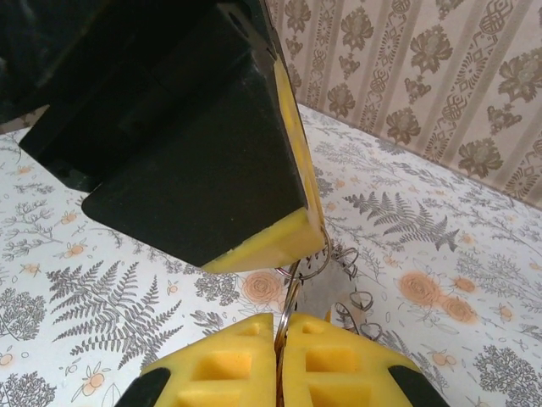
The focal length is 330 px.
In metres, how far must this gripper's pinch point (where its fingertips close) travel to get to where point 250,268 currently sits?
0.019

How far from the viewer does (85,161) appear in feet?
0.265

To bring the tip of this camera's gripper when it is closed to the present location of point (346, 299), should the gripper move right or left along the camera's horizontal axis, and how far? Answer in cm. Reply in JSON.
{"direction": "right", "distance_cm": 7.6}

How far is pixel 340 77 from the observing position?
0.667 metres

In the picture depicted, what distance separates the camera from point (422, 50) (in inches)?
21.36

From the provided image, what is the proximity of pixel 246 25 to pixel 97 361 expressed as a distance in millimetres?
306

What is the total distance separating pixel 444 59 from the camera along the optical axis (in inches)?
20.73

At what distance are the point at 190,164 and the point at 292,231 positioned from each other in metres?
0.030

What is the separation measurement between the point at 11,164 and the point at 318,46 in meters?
0.576

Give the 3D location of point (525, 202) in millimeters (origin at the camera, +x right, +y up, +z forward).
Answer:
(410, 2, 531)

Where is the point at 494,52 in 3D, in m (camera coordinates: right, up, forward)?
(0.323, 0.221, 0.478)

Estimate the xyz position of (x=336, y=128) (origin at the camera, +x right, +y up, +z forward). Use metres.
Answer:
(0.122, 0.144, 0.638)

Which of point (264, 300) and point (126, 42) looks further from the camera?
point (264, 300)

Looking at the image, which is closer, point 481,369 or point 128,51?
point 128,51

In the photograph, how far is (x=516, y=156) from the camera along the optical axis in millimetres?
515

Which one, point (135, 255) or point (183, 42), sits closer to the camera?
point (183, 42)

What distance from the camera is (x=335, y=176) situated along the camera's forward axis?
514mm

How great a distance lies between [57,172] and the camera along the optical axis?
0.083 m

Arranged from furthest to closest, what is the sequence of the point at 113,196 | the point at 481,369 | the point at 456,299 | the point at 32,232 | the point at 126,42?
the point at 32,232, the point at 456,299, the point at 481,369, the point at 113,196, the point at 126,42

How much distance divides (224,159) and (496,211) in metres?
0.529

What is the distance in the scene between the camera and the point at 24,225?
0.388 m

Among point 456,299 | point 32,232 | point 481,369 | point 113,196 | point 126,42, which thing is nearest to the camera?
point 126,42

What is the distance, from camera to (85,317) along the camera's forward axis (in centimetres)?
30.8

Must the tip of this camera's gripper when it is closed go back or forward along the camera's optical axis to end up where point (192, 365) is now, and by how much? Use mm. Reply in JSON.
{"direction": "back", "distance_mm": 29}

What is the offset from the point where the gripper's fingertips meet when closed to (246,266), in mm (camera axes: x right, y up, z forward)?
(-9, 17, 4)

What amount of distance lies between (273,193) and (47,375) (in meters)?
0.302

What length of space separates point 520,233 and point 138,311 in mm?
488
